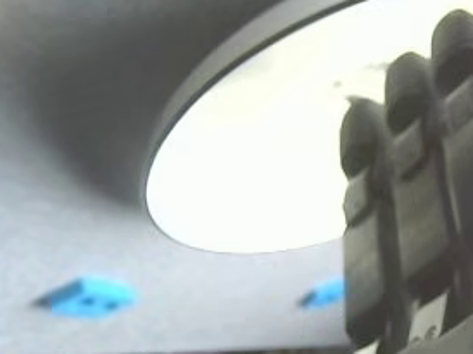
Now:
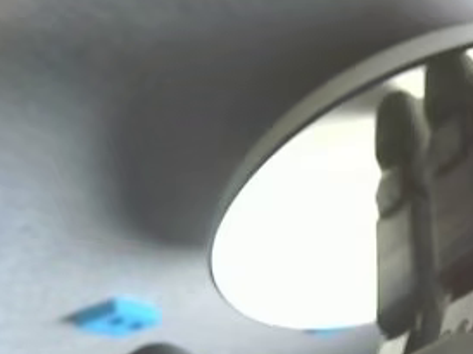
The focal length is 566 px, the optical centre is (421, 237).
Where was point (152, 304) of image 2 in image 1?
[124, 283]
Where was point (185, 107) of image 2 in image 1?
[94, 63]
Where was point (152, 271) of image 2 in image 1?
[113, 247]
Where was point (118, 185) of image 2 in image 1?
[47, 154]
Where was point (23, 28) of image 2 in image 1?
out of view
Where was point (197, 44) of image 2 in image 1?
out of view
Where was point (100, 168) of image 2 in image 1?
[23, 136]
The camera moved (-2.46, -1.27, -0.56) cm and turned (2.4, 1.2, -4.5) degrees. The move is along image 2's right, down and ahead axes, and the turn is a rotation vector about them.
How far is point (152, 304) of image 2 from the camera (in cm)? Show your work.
Match in image 1: (124, 283)
Lens distortion: small
Corrected for the turn = (124, 283) rotated by (-2.4, -1.2, 4.5) degrees = (104, 283)
Parallax in x = 104 - 152 = -48 px
Pixels from centre = 104 - 421 = -317 px
Depth = (focal length × move right - pixels from centre × move ahead) / parallax = (566 × (-2.46) - (-317) × (-0.56)) / (-48) = (-1392.36 - 177.52) / (-48) = -1569.88 / (-48) = 32.7 cm
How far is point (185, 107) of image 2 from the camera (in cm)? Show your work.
Match in image 1: (94, 63)
Lens distortion: small
Corrected for the turn = (94, 63) rotated by (-2.4, -1.2, 4.5) degrees = (96, 61)
Parallax in x = 96 - 185 = -89 px
Pixels from centre = 96 - 421 = -325 px
Depth = (focal length × move right - pixels from centre × move ahead) / parallax = (566 × (-2.46) - (-325) × (-0.56)) / (-89) = (-1392.36 - 182) / (-89) = -1574.36 / (-89) = 17.7 cm
